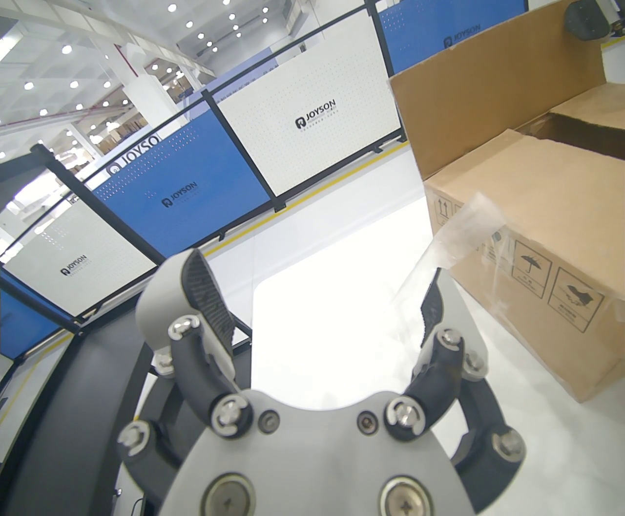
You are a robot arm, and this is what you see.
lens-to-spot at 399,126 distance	2.2 m
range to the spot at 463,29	1.8 m
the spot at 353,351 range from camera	0.3 m
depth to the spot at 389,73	1.9 m
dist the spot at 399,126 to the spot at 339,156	0.6 m
